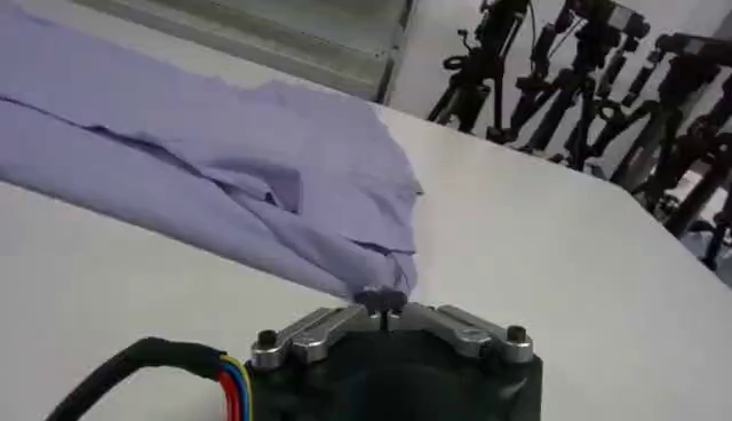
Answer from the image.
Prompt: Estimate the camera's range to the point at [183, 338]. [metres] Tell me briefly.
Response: Looking through the camera, the point at [183, 338] is about 0.183 metres away.

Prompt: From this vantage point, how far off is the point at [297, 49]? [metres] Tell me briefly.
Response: The estimated depth of the point at [297, 49] from the camera is 1.067 metres.

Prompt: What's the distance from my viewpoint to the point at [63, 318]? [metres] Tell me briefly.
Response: The estimated depth of the point at [63, 318] from the camera is 0.173 metres.

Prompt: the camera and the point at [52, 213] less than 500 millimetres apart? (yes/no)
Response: Yes

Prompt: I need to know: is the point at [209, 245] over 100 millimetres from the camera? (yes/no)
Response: Yes

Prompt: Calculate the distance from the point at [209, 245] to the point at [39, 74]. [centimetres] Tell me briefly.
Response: As the crow flies, the point at [209, 245] to the point at [39, 74] is 29.2 centimetres.

